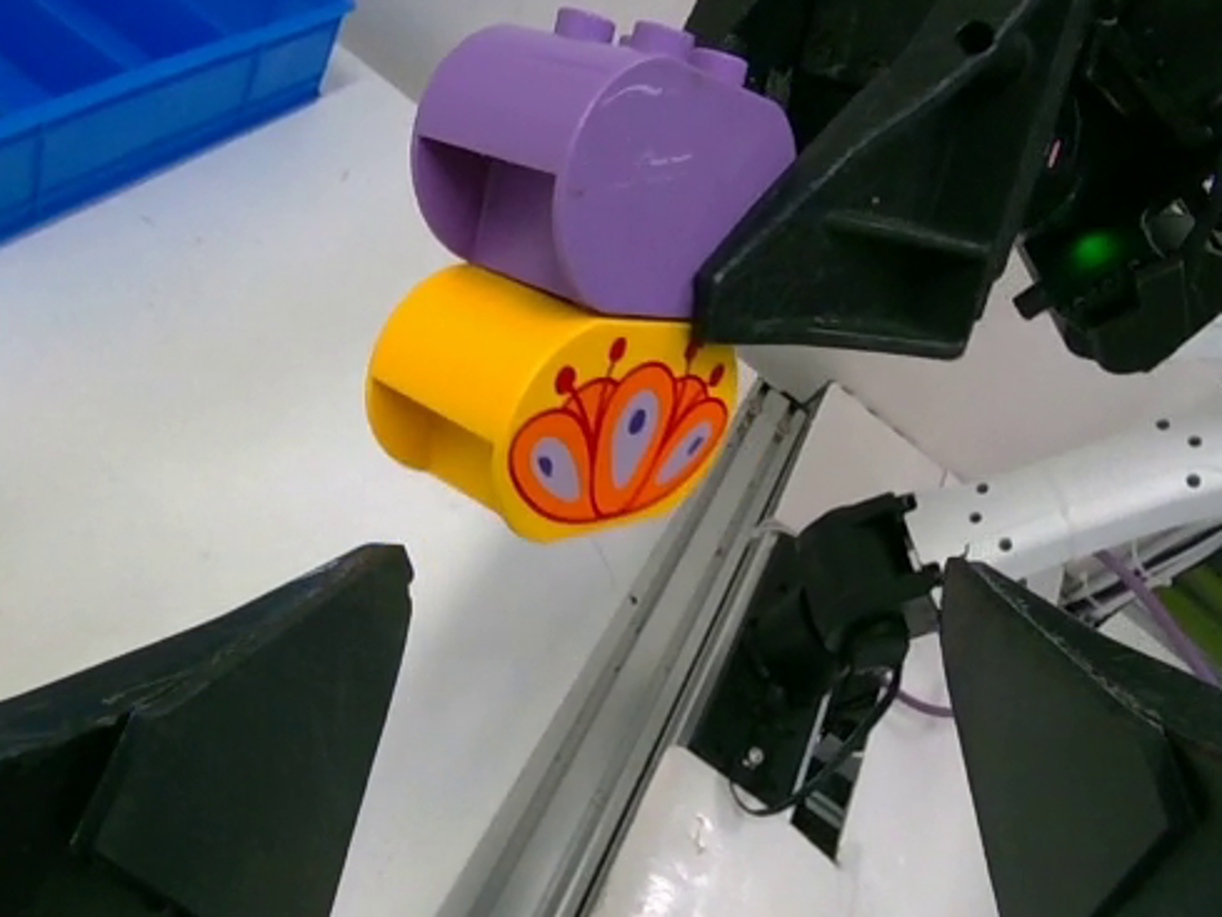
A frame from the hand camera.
From the image, the width of the purple lego at (x=588, y=168) is estimated at 55 millimetres.
The distance from the camera to the purple lego at (x=588, y=168) is 136 millimetres.
